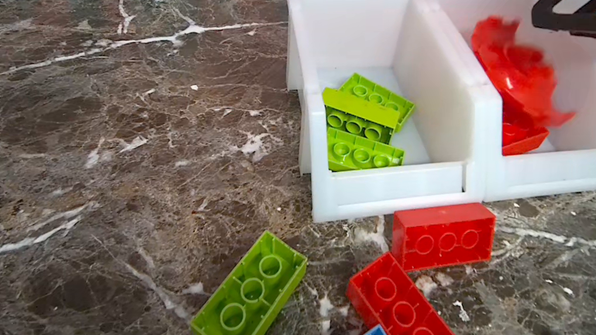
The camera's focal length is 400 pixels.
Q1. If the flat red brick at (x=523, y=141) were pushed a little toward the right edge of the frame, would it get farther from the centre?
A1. yes

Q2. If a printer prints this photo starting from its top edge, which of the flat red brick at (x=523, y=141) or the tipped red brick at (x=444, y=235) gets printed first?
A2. the flat red brick

